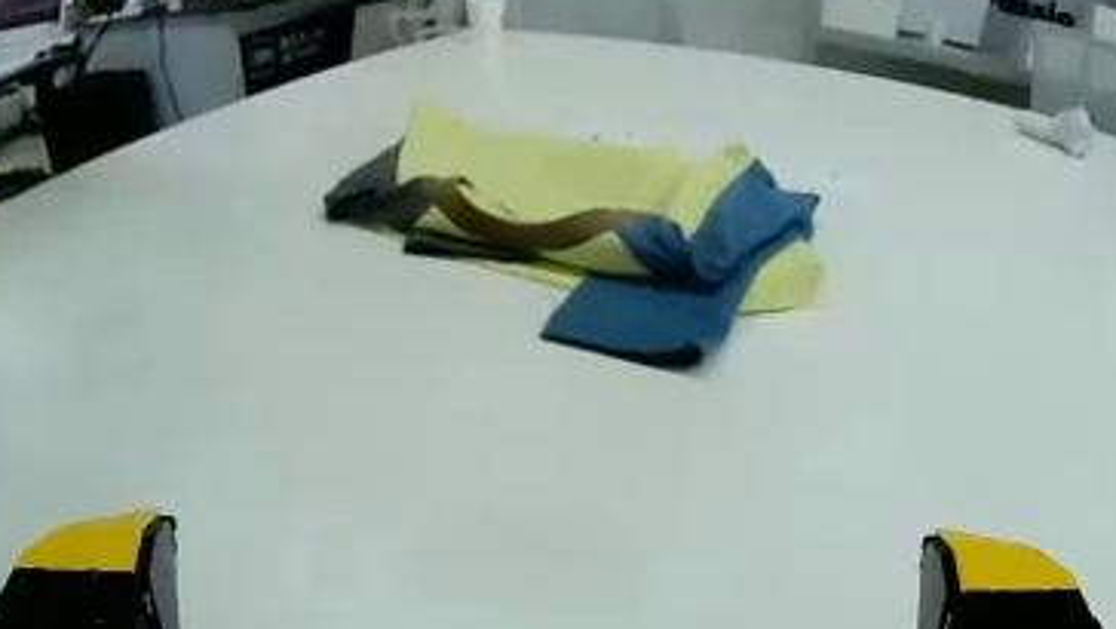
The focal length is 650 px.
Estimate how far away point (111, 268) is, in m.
0.38
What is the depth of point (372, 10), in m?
2.42
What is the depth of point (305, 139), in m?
0.62
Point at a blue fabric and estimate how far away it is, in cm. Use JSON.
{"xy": [666, 320], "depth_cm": 33.4}
